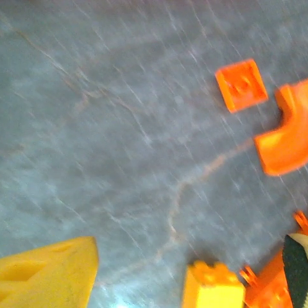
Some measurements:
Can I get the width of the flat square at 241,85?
3.4 cm.
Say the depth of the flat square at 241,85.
19.8 cm.
